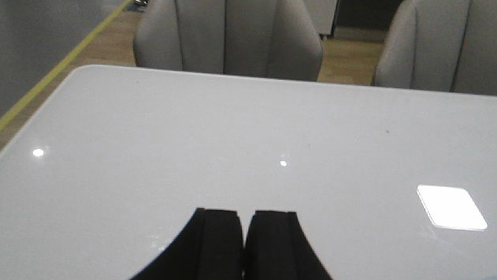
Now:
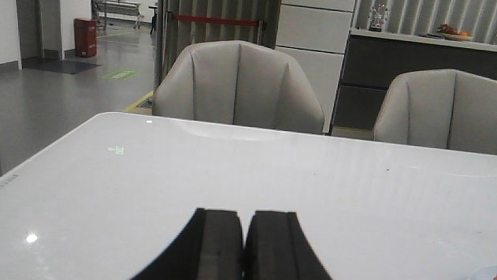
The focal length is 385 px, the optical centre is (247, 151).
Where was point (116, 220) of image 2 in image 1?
[100, 230]
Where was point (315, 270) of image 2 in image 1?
on the gripper
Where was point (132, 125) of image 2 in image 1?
[112, 82]
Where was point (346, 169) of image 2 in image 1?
[342, 131]
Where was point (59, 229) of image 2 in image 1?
[41, 248]
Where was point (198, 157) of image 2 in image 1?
[185, 127]
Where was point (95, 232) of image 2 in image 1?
[78, 249]
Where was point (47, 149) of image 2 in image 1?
[21, 129]
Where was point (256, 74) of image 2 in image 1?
[247, 0]
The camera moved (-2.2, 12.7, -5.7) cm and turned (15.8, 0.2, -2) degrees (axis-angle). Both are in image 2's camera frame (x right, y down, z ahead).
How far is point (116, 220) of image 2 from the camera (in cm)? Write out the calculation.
In image 1: (100, 230)
Lens distortion: small
Corrected for the turn = (100, 230) rotated by (-15.8, -0.2, 2) degrees = (79, 345)
Shift in y = 345 - 220 = 125 px
Pixels from centre = 345 - 151 = 194 px
Depth = (focal length * move down - pixels from centre * move ahead) / shift = (385 * 12.7 - 194 * (-5.7)) / 125 = (4889.5 - (-1105.8)) / 125 = 5995.3 / 125 = 48.0 cm
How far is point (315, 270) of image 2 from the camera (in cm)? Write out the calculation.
In image 1: it moves with the camera, so can't triangulate
Depth ~ 8.8 cm
